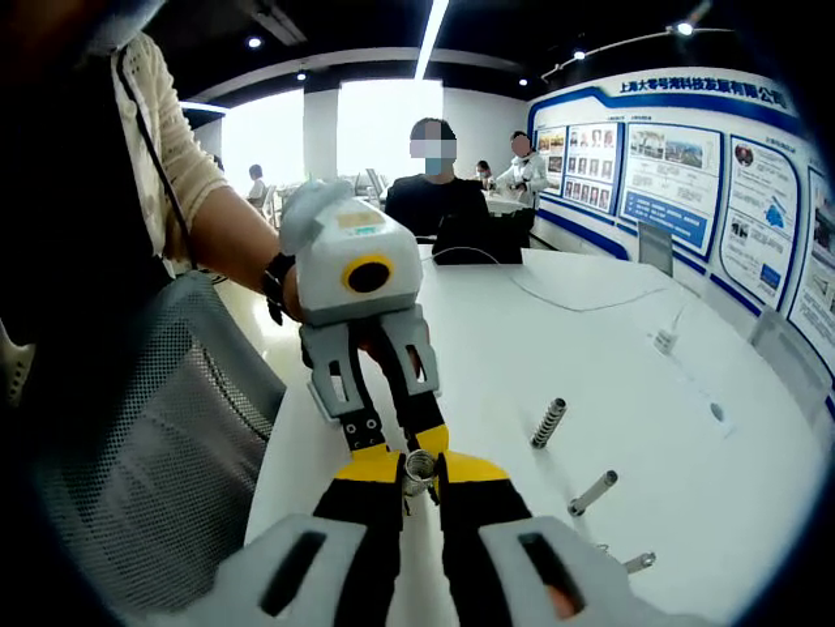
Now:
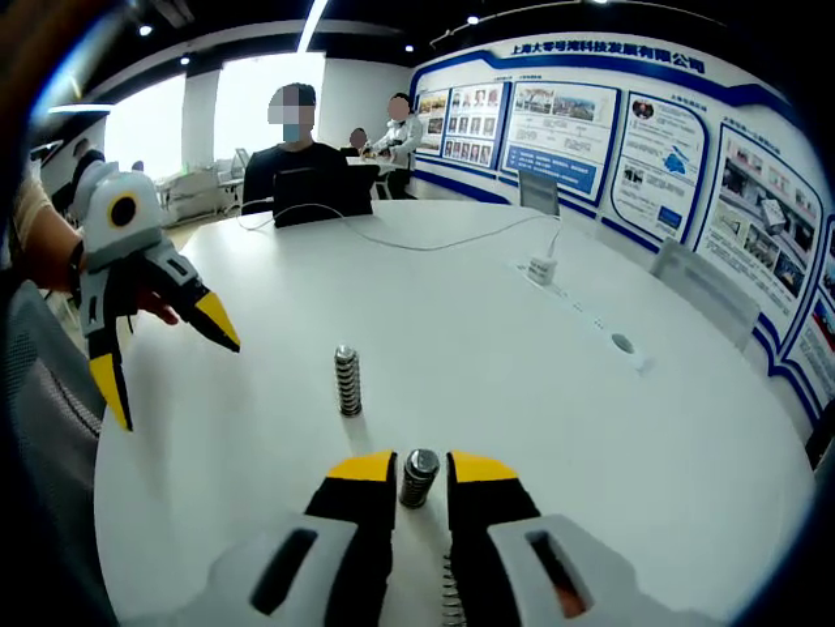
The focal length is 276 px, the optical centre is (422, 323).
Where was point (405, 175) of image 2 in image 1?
[530, 214]
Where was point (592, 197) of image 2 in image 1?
[703, 252]
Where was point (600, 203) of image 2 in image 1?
[710, 258]
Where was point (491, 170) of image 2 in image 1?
[609, 216]
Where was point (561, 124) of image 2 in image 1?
[674, 171]
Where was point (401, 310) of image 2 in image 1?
[565, 366]
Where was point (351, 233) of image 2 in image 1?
[507, 281]
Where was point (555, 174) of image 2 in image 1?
[669, 224]
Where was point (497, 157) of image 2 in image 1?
[616, 202]
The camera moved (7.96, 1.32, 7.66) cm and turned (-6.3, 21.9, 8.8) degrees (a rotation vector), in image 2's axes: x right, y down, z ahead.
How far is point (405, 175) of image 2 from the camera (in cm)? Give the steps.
Same point in image 1: (530, 214)
Lens distortion: too large to triangulate
Depth ≈ 215.8 cm
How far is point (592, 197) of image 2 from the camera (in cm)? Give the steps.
Same point in image 1: (703, 252)
Lens distortion: too large to triangulate
Depth ≈ 169.1 cm
